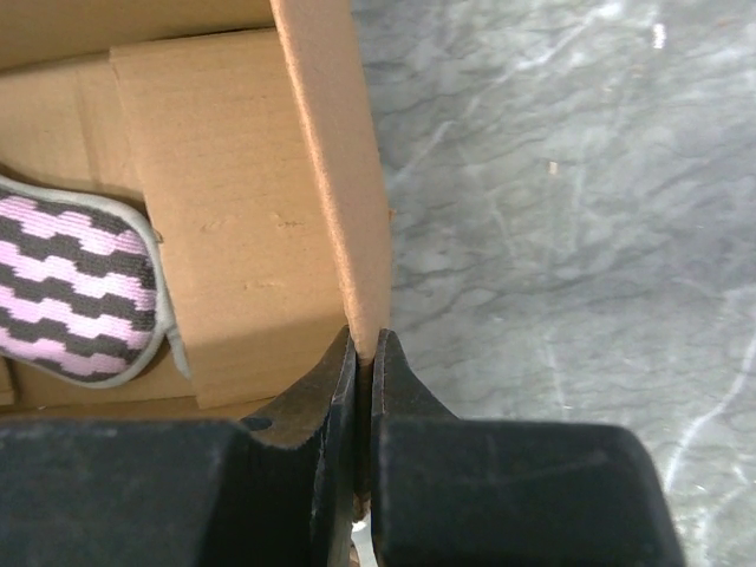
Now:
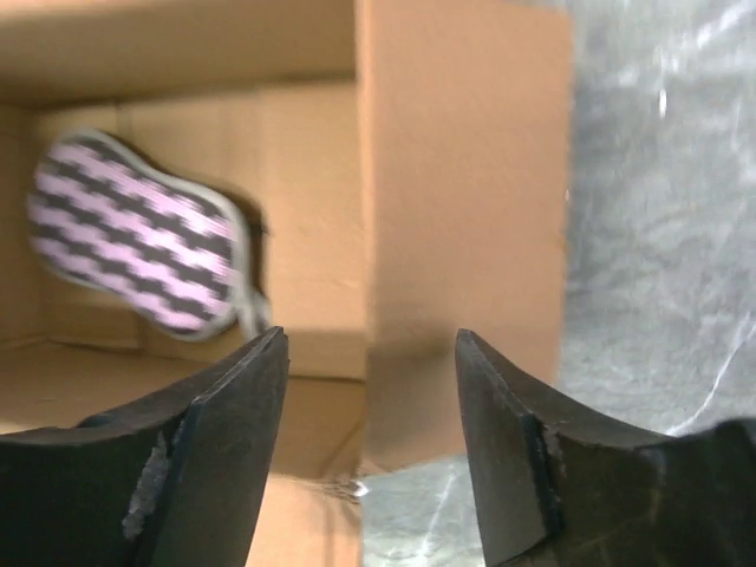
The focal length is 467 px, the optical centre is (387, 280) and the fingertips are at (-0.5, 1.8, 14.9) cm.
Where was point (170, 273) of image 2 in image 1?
[75, 311]
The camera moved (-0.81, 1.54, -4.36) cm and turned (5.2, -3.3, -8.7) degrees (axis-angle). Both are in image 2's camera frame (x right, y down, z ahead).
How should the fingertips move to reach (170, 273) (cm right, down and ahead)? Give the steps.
In image 1: (75, 311)
Lens distortion: small
With the camera's turn undone = (75, 311) rotated by (-5.2, 3.3, 8.7) degrees = (107, 308)
Parallax in x = 107 - 170 = -63 px
Pixels from centre = 107 - 387 = -280 px
Depth = (focal length * move right - pixels from centre * move ahead) / parallax = (467 * (-0.81) - (-280) * (-4.36)) / (-63) = (-378.27 - 1220.8) / (-63) = -1599.07 / (-63) = 25.4 cm
Right of the camera = (x - centre x) * depth / focal length = (170 - 387) * 25.4 / 467 = -11.8 cm
Down from the camera = (y - centre y) * depth / focal length = (273 - 280) * 25.4 / 467 = -0.4 cm
Offset = (right, down, depth) - fingertips = (-11.8, -0.4, 25.4) - (-0.5, 1.8, 14.9) = (-11.3, -2.2, 10.5) cm
Between the fingers? no
